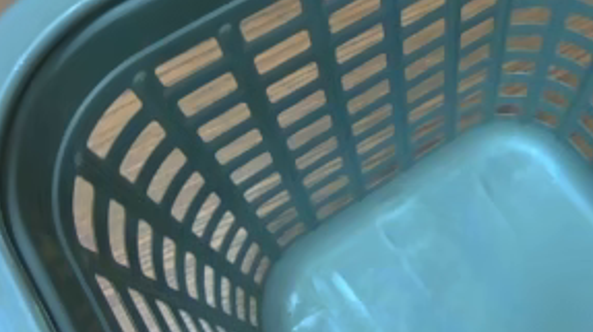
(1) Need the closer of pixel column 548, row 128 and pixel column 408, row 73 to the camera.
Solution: Pixel column 408, row 73.
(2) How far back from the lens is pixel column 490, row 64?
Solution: About 14.2 inches.
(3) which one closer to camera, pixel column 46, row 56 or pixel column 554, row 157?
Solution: Pixel column 46, row 56.
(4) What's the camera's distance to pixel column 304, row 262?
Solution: About 16.6 inches.
